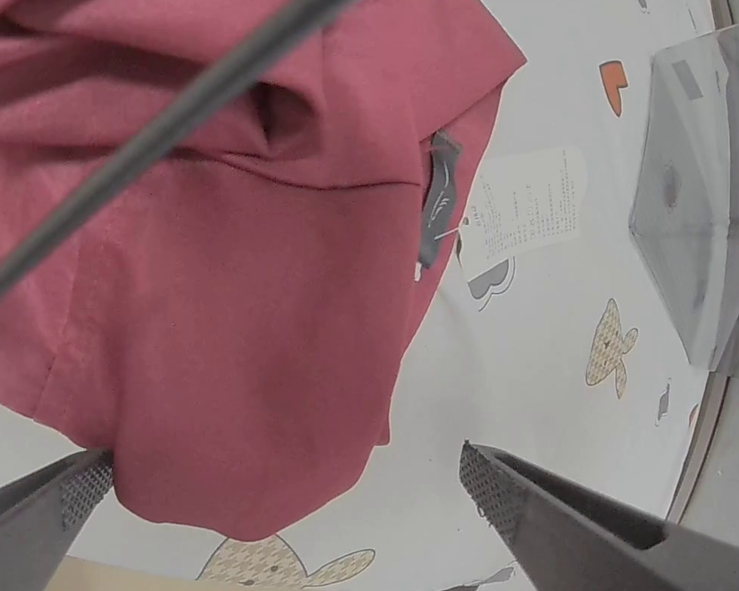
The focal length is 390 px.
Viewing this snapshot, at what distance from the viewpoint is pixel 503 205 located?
0.599 ft

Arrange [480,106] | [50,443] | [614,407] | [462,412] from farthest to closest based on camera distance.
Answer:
1. [614,407]
2. [462,412]
3. [480,106]
4. [50,443]

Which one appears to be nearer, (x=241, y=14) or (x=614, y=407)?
(x=241, y=14)

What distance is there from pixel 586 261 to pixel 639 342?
0.410 feet

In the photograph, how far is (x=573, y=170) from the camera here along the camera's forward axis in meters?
0.219

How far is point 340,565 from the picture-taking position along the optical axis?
155mm

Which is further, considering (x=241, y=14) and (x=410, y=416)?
(x=410, y=416)

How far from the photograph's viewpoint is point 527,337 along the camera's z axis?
0.662 ft

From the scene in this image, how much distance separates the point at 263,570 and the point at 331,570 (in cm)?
3.3

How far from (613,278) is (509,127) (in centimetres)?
14.8

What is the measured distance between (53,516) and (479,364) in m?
0.169

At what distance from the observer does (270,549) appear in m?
0.135

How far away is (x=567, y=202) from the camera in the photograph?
0.218m

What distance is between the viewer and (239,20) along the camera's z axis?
6.2 cm

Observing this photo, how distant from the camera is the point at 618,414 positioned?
0.291 m

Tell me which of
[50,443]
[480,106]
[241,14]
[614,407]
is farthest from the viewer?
[614,407]

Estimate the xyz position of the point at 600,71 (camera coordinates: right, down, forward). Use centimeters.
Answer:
(17.1, -15.2, 23.8)

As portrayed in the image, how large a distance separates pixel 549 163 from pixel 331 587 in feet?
0.780

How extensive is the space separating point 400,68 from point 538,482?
0.120 metres

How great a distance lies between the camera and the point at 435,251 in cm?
14.6

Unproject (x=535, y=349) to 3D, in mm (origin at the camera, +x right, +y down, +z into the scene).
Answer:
(89, 29, 207)

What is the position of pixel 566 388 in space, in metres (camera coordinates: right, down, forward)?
(0.123, 0.057, 0.233)
